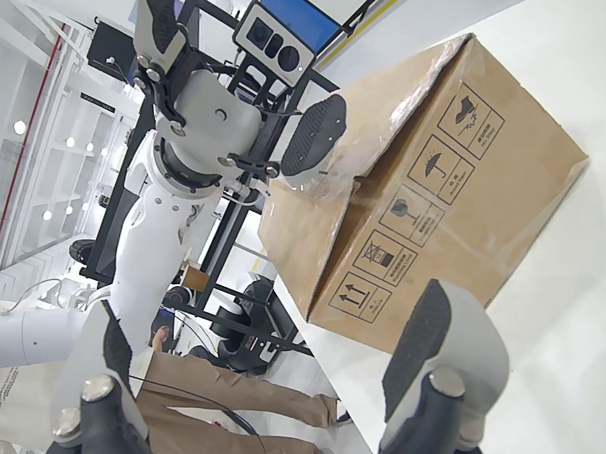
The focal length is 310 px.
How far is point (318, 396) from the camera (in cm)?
108.9
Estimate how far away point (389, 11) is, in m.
2.306
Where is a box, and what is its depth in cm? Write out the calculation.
Position in the image: (449, 168)
Edges: (322, 326), (505, 69)
Size in the image = sqrt((505 - 322)^2 + (326 - 69)^2) = 315 px
Physical size ≈ 24.2 cm
Depth = focal length * physical size / size in the image = 310 * 24.2 / 315 = 23.8 cm
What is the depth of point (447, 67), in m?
0.212
